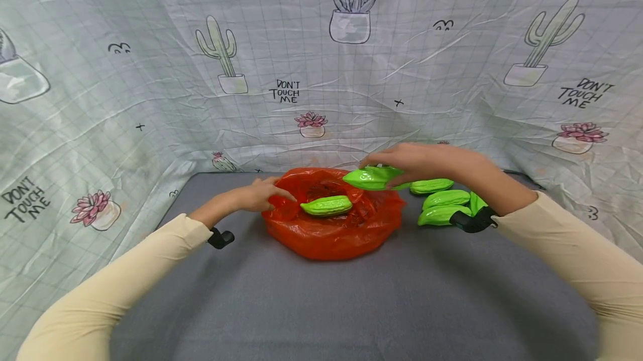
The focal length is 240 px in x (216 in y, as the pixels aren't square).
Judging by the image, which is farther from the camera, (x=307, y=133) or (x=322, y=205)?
(x=307, y=133)

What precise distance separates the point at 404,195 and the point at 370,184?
0.248 metres

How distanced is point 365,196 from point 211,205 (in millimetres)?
370

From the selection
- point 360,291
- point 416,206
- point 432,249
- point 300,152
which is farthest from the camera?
point 300,152

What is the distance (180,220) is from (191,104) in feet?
1.156

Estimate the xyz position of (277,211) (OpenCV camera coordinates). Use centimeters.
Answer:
(-11.0, 7.6, 55.8)

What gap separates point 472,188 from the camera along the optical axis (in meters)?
0.310

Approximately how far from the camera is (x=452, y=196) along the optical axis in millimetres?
579

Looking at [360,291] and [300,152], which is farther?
[300,152]

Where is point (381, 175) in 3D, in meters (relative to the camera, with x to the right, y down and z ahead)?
(0.103, -0.014, 0.424)

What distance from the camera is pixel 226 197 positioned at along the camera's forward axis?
1.323 ft

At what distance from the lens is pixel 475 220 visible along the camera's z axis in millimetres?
335

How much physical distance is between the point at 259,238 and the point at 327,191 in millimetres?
215

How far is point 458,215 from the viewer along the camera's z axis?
361 mm

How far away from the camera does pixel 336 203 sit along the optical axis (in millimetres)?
566

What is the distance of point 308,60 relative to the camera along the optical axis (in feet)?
1.620

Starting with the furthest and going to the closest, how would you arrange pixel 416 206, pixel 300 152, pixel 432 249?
pixel 300 152
pixel 416 206
pixel 432 249

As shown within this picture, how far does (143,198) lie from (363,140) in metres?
0.570

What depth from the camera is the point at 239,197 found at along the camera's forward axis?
411 millimetres

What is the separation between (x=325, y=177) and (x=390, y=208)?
0.556 ft

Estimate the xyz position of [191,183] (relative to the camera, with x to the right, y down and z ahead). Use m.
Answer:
(-0.400, 0.005, 0.714)

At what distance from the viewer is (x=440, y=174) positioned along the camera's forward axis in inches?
12.92

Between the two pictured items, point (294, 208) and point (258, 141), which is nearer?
point (294, 208)
